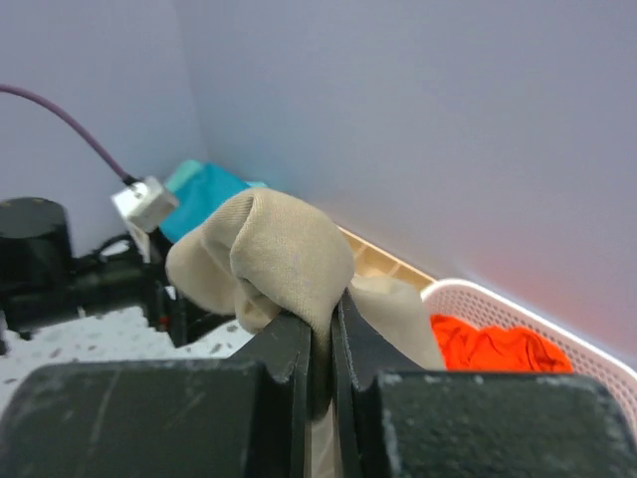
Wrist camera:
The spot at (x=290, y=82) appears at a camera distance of 65.8 cm.
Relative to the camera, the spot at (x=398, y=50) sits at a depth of 51.0 cm.
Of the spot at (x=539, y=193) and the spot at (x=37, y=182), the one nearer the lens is the spot at (x=539, y=193).
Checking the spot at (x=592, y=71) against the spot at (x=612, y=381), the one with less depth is the spot at (x=592, y=71).
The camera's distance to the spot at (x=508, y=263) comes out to 59.7 cm.
